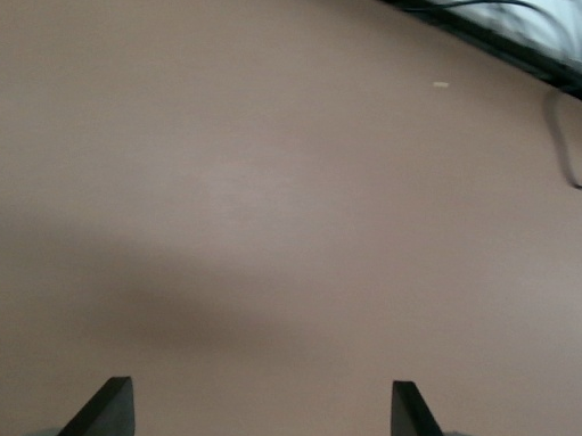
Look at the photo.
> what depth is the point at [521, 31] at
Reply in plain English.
Along the camera's viewing axis, the point at [521, 31] is 50.6 cm out.
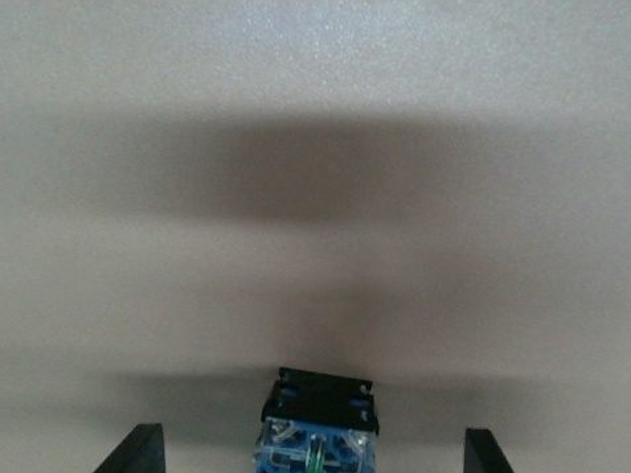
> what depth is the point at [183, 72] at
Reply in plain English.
Along the camera's viewing axis, the point at [183, 72] is 14.9 cm out.
